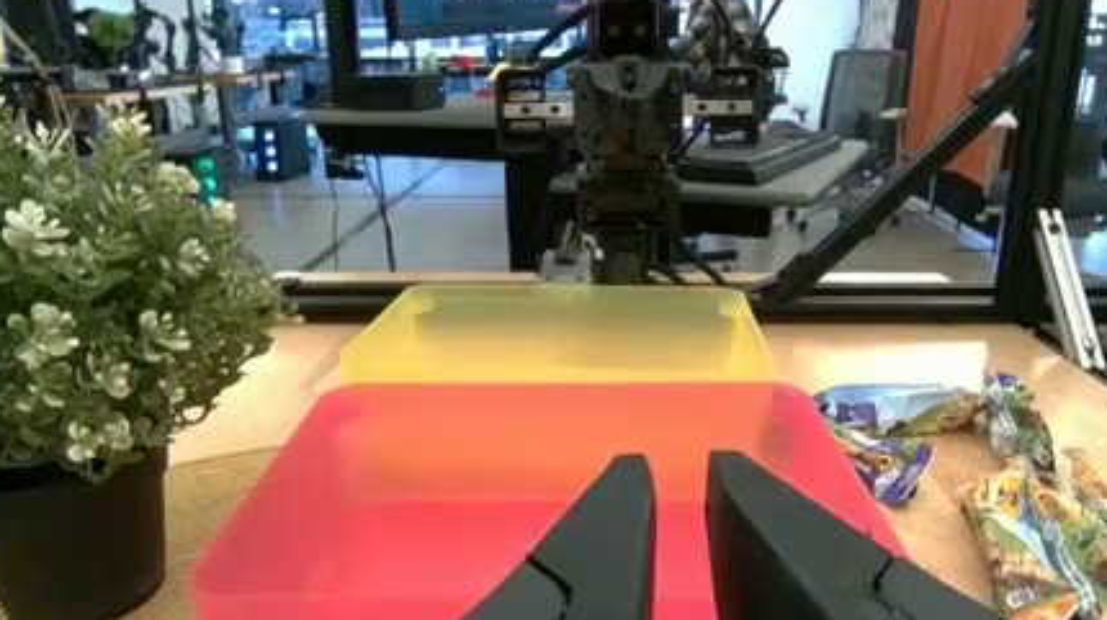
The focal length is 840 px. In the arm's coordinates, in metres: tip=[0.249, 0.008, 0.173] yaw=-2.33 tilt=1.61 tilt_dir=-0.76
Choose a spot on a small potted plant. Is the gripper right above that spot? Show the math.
Small potted plant: pixel (24, 307)
Going straight down, the gripper lands: below the picture
Error right in the picture ≈ -0.215 m
Error up in the picture ≈ 0.187 m
Picture right, in the arm's axes = (cos(yaw), sin(yaw)) = (cos(-2.33), sin(-2.33)) = (-0.688, -0.725)
Picture up, in the arm's axes = (-sin(yaw), cos(yaw)) = (0.725, -0.688)
Move = error right · picture right + error up · picture up = -0.215 · (-0.688, -0.725) + 0.187 · (0.725, -0.688) = (0.283, 0.027) m
Target = tip + move = (0.249, 0.008) + (0.283, 0.027) = (0.532, 0.035) m
Distance to move = √(0.283² + 0.027²) = 0.284 m
Lined up (within 0.02 m)? 0.284 ≥ 0.02, so no
